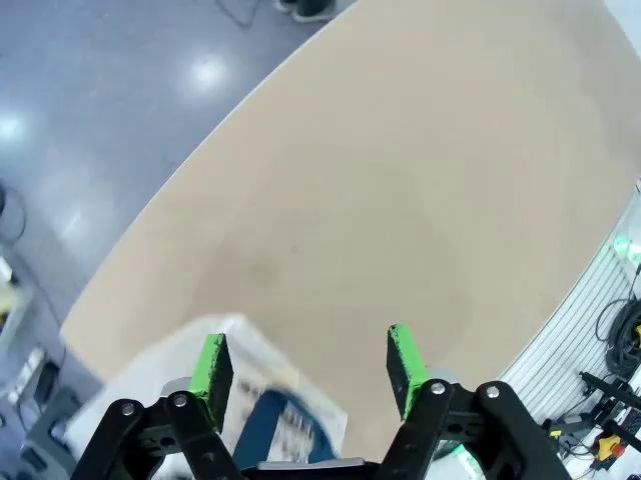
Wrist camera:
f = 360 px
If you measured from the camera, would the spot at pixel (494, 194) or the spot at pixel (72, 51) be closer?
a. the spot at pixel (494, 194)
b. the spot at pixel (72, 51)
a
The spot at pixel (230, 67) and the spot at pixel (609, 66): which is further from the camera?
a. the spot at pixel (609, 66)
b. the spot at pixel (230, 67)
b
please estimate depth for the spot at pixel (312, 64)
a. 145 cm
b. 45 cm
c. 259 cm
d. 81 cm
b
The spot at pixel (216, 197) is how far from the camera?
a. 47 cm
b. 98 cm
c. 68 cm
a
